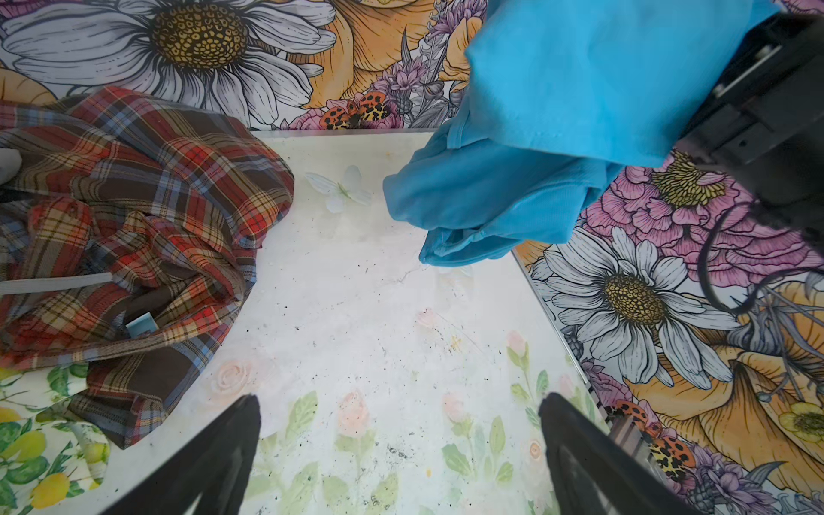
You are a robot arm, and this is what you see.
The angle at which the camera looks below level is 51°.
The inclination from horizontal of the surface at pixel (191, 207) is 34°.
